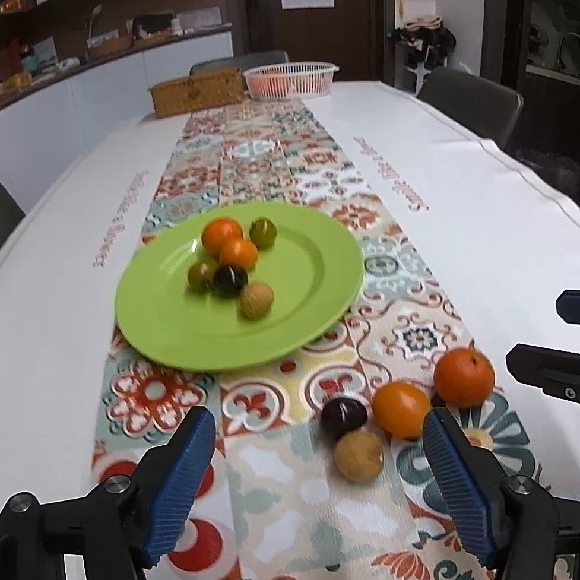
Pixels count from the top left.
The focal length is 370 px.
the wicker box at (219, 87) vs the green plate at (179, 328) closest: green plate
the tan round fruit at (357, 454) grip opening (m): 0.027
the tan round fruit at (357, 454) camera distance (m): 0.184
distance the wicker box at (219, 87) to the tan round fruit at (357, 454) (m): 0.977
